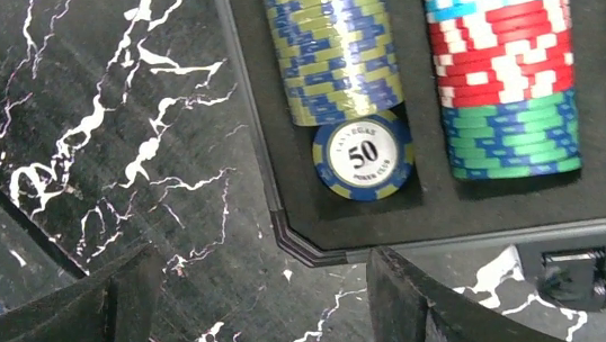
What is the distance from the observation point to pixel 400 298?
0.354 ft

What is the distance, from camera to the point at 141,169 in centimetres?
25.5

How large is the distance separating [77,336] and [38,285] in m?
0.247

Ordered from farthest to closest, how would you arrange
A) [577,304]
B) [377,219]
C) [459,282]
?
[459,282] → [577,304] → [377,219]

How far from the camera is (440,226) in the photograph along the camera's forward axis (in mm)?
178

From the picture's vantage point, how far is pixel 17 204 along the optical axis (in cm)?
27.9

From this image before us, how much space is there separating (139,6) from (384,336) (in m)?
0.190

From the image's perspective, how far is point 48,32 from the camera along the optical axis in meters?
0.245

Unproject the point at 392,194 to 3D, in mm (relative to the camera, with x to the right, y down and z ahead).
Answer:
(35, 9, 194)

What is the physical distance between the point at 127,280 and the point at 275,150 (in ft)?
0.268

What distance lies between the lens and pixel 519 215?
0.171 meters

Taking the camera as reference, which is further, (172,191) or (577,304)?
(172,191)

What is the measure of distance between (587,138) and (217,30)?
15.7 centimetres

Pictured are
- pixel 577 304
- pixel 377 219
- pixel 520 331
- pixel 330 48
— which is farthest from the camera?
pixel 577 304

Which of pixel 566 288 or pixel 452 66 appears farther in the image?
pixel 566 288

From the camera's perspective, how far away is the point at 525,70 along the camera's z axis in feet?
0.469

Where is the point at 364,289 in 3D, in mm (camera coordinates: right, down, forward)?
(31, 61, 248)

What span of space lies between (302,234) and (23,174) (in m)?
0.180

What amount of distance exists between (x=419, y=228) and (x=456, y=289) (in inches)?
2.98

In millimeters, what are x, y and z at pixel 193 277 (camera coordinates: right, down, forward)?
(-61, 60, 268)

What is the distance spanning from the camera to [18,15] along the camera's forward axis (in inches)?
9.68

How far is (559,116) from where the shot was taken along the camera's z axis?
14.8cm

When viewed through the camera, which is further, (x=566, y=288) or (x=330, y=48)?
(x=566, y=288)
